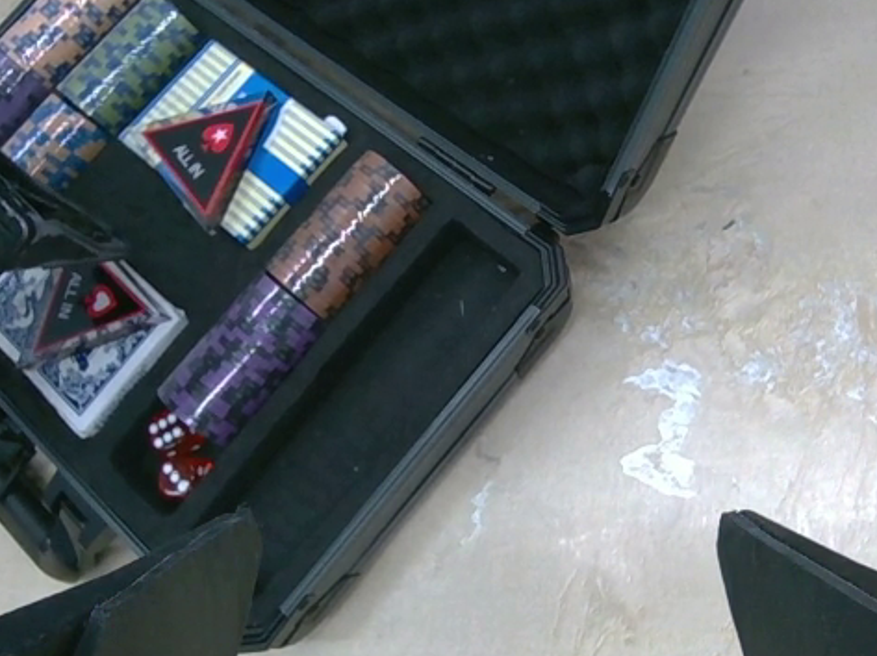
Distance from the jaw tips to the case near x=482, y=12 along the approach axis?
25.4 centimeters.
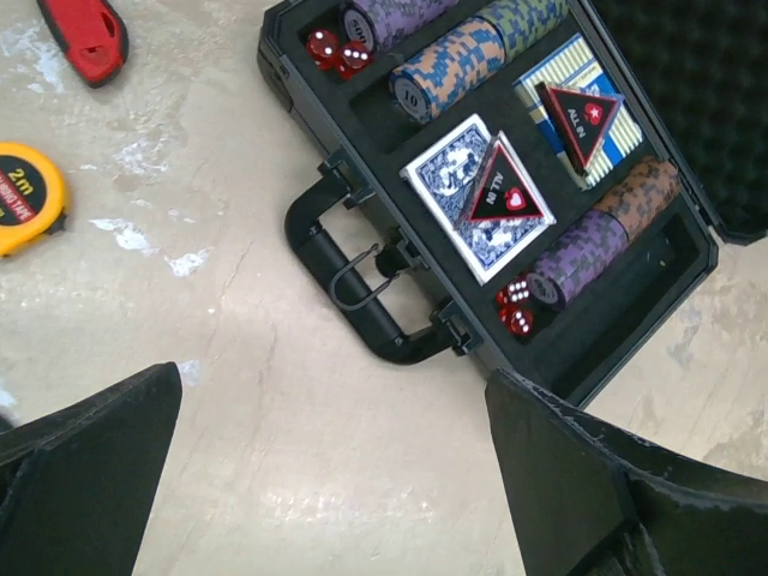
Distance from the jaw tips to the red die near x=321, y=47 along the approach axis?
24.2 centimeters.
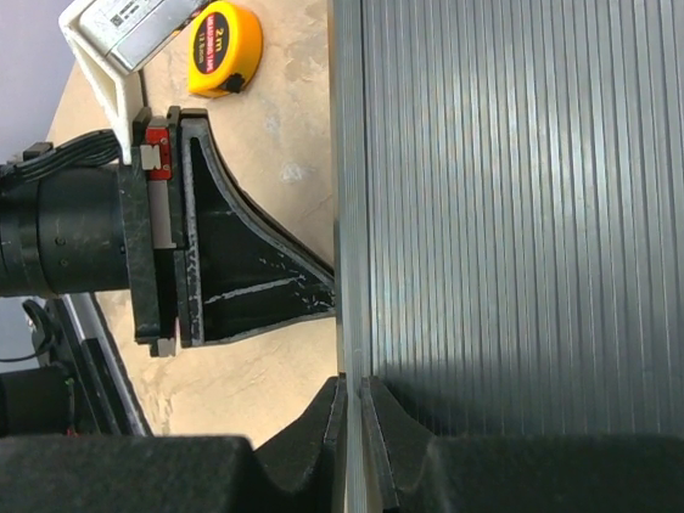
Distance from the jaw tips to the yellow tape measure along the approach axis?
25.6 centimeters.
